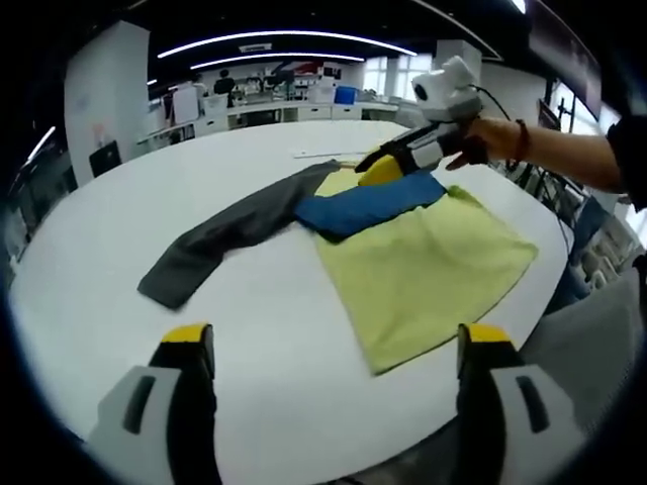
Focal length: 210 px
Need to know the nearer one: point x=188, y=245 or the large round white table at x=303, y=333. Of the large round white table at x=303, y=333 and point x=188, y=245, the one nearer the lens is the large round white table at x=303, y=333.
Which is more close to camera, point x=283, y=342 or point x=170, y=255? Depth-wise, of point x=283, y=342 and point x=170, y=255, the nearer is point x=283, y=342.
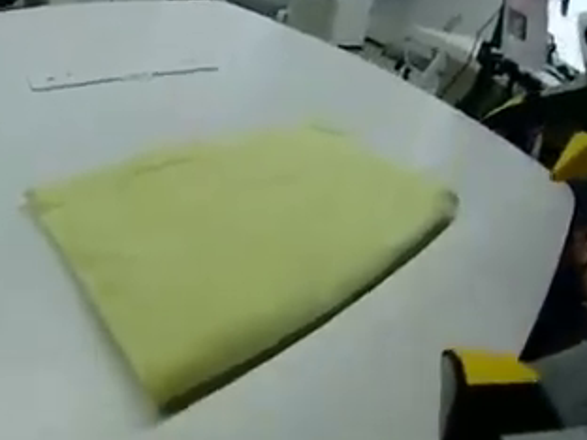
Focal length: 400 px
Need to know the nearer one: point x=377, y=23 or the garment at x=236, y=241. Of the garment at x=236, y=241 and point x=377, y=23, the one nearer the lens is the garment at x=236, y=241.
Which is more close to camera, point x=179, y=346 or point x=382, y=42? Depth-wise, of point x=179, y=346 and point x=382, y=42, the nearer is point x=179, y=346.
